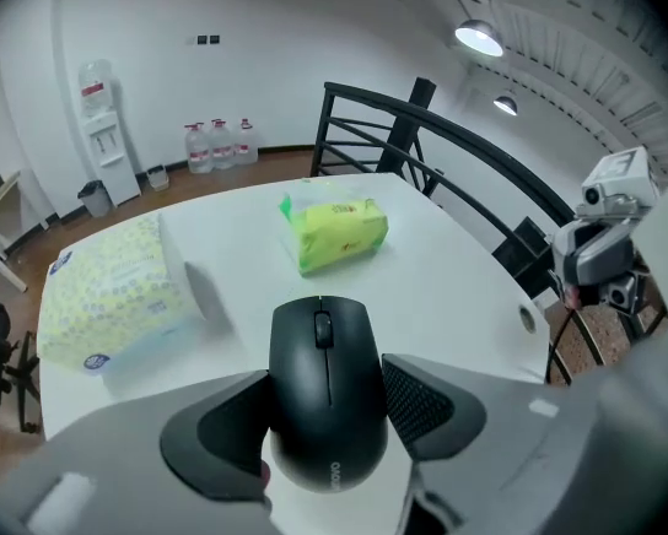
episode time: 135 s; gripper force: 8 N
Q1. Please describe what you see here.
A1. A gripper is holding a dark mouse over a white table with two green and yellow packages on it, and there is a water dispenser and several large bottles by the wall behind.

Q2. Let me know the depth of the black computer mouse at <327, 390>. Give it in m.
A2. 0.086 m

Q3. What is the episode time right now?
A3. 135 s

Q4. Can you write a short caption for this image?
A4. A gripper holds a black mouse above a white table in a bright room.

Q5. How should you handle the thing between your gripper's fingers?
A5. Hold it gently without squeezing hard.

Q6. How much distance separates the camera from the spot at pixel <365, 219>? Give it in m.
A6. 0.230 m

